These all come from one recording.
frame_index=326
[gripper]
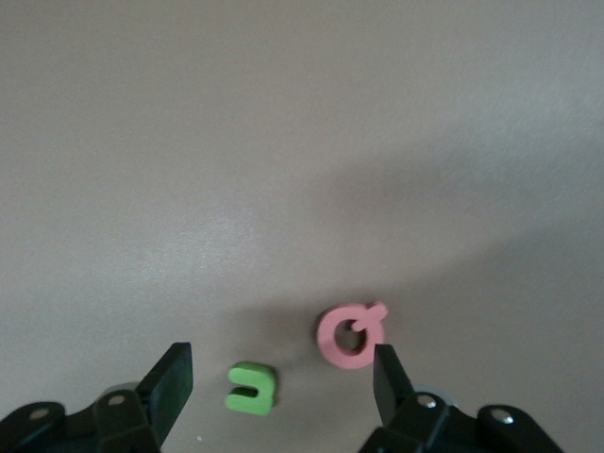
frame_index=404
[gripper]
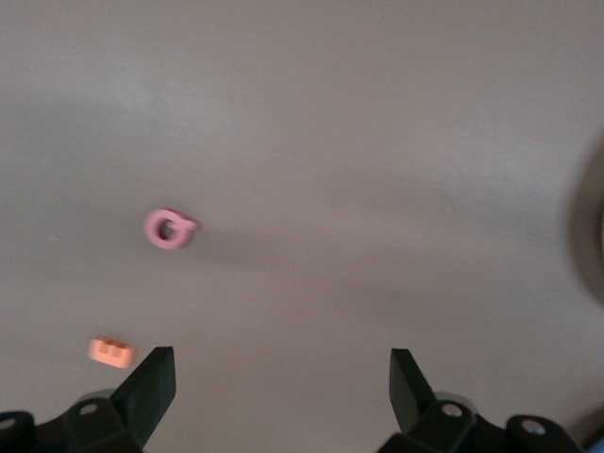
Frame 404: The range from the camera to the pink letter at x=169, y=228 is 0.304 m.
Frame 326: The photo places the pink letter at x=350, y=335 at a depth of 0.191 m.
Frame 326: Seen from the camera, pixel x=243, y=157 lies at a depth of 0.193 m.
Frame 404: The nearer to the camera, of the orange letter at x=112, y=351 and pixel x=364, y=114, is pixel x=364, y=114.
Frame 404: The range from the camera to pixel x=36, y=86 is 0.284 m.
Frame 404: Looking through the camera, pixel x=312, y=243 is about 0.303 m away.
